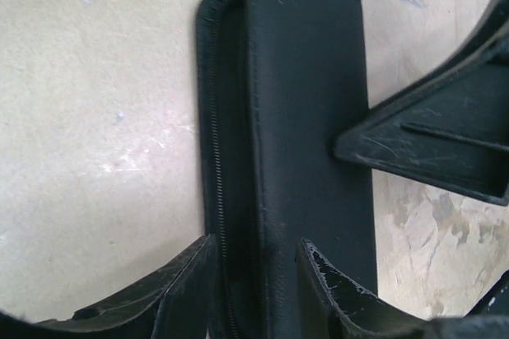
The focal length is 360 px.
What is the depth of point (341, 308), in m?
0.076
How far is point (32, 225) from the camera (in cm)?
15.5
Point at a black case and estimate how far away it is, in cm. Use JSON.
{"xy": [282, 48], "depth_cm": 17.6}
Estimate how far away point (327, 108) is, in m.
0.189
